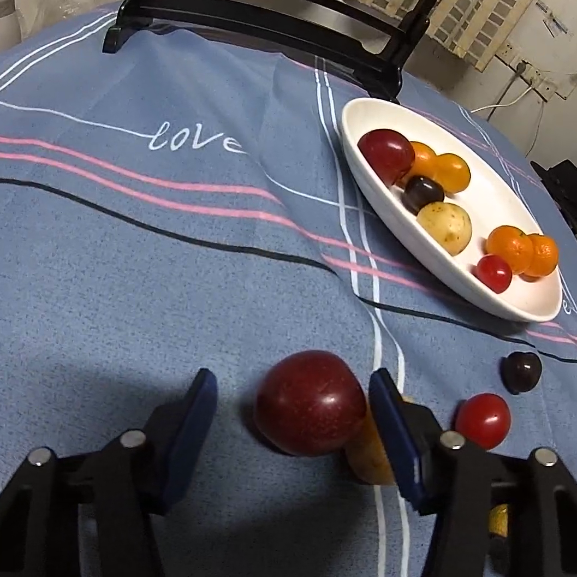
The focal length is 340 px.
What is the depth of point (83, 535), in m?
0.07
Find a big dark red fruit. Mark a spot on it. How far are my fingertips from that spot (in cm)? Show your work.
Where the fingertips would meet: at (291, 376), depth ≈ 13.1 cm
Big dark red fruit: at (310, 410), depth ≈ 10.1 cm
Forward = object depth - fingertip depth = 10.1 - 13.1 = -3.0 cm
Right of the fingertips ≈ 0.6 cm
Down from the fingertips ≈ 0.4 cm
Total distance = √(forward² + right² + down²) = √((-3.0)² + 0.6² + 0.4²) = 3.1 cm
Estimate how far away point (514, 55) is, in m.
0.76
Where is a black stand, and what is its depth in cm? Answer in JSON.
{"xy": [260, 24], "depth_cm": 31.3}
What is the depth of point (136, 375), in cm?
11.3
